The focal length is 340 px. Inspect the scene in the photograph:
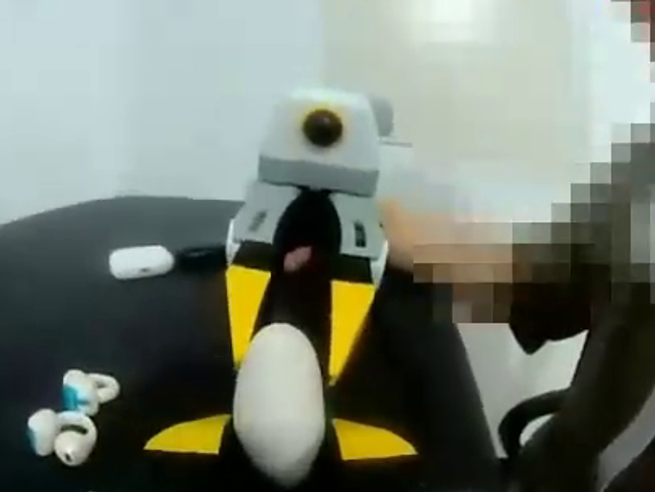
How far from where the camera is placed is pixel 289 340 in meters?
0.114

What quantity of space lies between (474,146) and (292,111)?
1.881 feet

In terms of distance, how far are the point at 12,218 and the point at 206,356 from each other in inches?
22.63

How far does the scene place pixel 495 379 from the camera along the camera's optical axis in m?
0.717

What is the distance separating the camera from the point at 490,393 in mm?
728

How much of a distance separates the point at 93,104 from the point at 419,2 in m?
0.727

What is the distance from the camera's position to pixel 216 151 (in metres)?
0.686

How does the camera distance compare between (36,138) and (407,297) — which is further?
(36,138)

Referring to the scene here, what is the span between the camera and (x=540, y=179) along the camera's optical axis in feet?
2.093

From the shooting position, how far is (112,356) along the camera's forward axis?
0.152 meters

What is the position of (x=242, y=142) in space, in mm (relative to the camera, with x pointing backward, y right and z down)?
(-677, -173, -218)

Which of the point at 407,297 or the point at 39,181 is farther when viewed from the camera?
the point at 39,181

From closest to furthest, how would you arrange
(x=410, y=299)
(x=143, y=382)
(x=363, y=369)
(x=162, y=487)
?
(x=162, y=487) < (x=143, y=382) < (x=363, y=369) < (x=410, y=299)

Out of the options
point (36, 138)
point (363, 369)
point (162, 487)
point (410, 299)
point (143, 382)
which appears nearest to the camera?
point (162, 487)

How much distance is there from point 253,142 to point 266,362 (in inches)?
25.17

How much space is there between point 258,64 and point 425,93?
34.2cm

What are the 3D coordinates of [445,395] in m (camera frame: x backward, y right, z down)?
(-0.157, 0.062, 0.075)

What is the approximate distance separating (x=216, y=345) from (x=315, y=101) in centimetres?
14.9

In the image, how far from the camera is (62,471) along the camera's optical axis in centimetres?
7.5

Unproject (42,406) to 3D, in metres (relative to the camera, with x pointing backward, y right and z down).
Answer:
(-0.102, -0.126, 0.073)

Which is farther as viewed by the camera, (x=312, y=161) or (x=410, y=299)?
(x=410, y=299)

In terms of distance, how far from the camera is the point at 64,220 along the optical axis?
44.7 cm

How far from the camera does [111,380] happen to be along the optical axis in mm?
125
